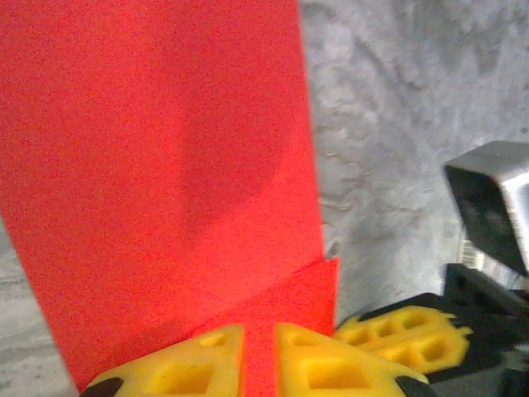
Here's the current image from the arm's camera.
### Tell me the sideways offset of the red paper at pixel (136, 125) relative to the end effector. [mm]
left by 30 mm

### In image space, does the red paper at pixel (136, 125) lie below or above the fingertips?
above

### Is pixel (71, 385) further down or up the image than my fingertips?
down

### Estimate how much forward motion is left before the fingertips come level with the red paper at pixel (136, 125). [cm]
1.8 cm

